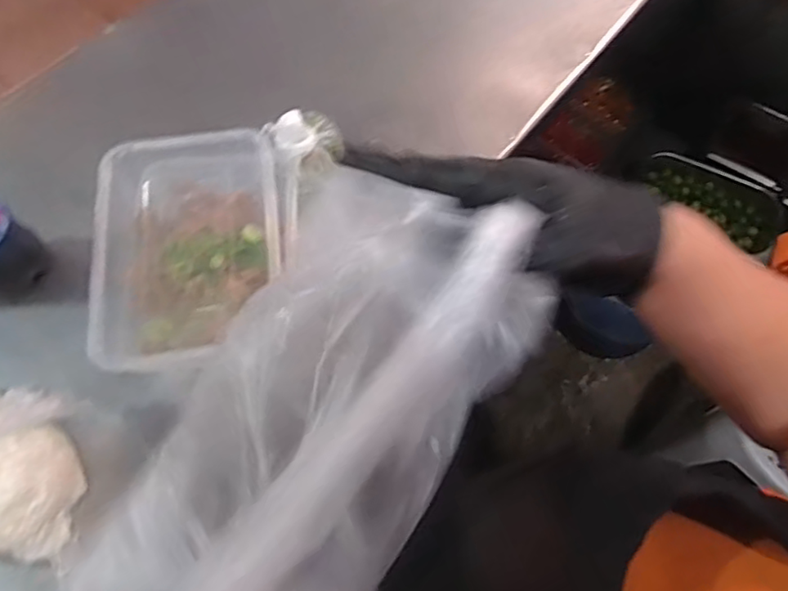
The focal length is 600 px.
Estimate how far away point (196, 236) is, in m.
0.404
